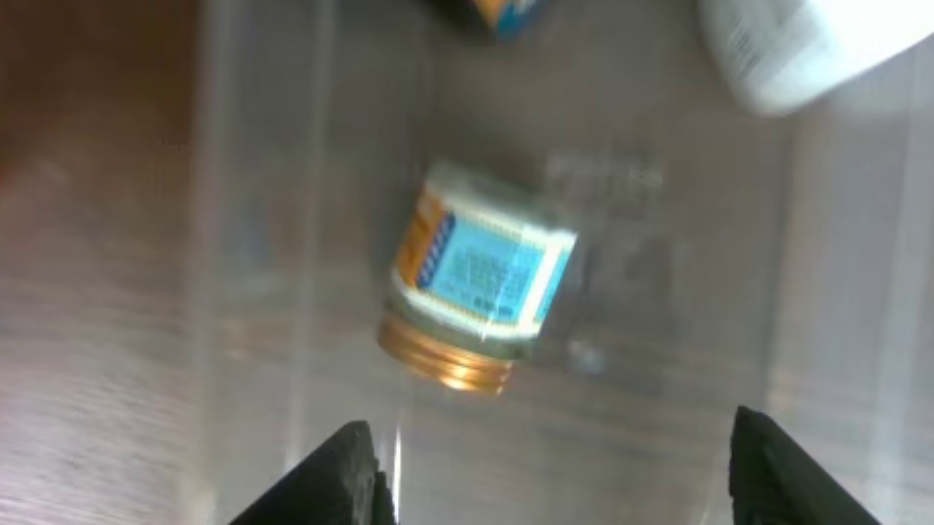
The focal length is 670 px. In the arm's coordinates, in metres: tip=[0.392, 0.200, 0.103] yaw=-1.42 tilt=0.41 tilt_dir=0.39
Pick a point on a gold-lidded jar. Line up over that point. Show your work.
Gold-lidded jar: at (479, 268)
Where the gripper would land: (564, 319)
Gap right in the image ≈ -0.019 m
Gap up in the image ≈ 0.020 m
Image right, in the arm's axes = (cos(yaw), sin(yaw)) = (cos(-1.42), sin(-1.42)) = (0.150, -0.989)
Image up, in the arm's axes = (-sin(yaw), cos(yaw)) = (0.989, 0.150)
Move = gap right · image right + gap up · image up = -0.019 · (0.150, -0.989) + 0.020 · (0.989, 0.150) = (0.017, 0.022) m
New position = tip + move = (0.392, 0.200) + (0.017, 0.022) = (0.409, 0.222) m
Distance to move = √(0.017² + 0.022²) = 0.028 m
Lined up already (within 0.02 m)? 0.028 ≥ 0.02, so no
